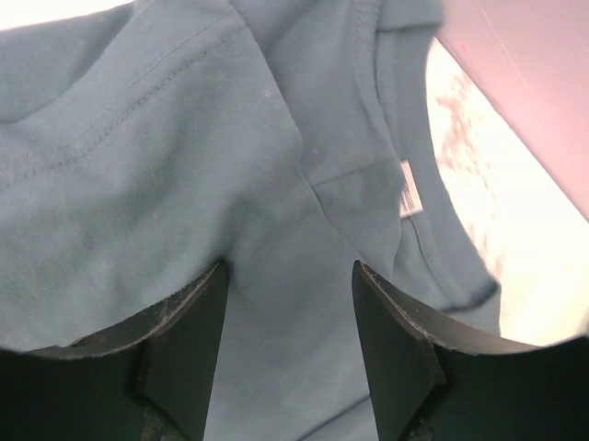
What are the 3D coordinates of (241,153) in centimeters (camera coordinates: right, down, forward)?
(-2.0, -2.7, 14.2)

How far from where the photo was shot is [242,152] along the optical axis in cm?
14.2

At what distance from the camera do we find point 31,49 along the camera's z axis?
0.125m

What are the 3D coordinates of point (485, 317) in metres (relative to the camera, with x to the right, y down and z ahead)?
(0.106, 0.053, 0.197)

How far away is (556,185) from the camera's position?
8.47 inches

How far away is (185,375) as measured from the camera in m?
0.092

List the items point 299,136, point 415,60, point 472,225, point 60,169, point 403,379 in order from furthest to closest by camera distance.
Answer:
point 472,225 > point 415,60 > point 299,136 > point 60,169 > point 403,379

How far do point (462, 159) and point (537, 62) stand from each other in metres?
0.056

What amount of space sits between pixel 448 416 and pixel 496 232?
6.64 inches

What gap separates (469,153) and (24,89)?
201mm

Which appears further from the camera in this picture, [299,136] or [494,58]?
[494,58]

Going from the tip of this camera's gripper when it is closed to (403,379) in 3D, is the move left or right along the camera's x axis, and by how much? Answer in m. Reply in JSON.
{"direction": "right", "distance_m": 0.027}

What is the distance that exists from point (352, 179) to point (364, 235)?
0.088 ft

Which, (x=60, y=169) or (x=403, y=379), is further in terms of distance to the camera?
(x=60, y=169)

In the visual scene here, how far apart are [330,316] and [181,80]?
11.8 centimetres

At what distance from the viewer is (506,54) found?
0.173m

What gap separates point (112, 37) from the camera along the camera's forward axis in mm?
132

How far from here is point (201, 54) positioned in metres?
0.133

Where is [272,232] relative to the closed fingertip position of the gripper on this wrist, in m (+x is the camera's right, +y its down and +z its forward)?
(-0.007, -0.016, 0.003)

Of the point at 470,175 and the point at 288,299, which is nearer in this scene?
the point at 288,299

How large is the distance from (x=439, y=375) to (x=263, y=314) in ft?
0.349

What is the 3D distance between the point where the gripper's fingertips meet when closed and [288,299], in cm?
1.8

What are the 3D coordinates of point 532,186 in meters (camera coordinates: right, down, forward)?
(0.140, -0.020, 0.209)

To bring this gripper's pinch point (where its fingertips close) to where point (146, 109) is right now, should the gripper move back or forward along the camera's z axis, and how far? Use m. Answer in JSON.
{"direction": "back", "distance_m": 0.019}

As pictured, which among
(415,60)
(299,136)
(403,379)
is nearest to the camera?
(403,379)

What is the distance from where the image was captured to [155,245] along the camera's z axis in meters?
0.142

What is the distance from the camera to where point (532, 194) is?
209mm
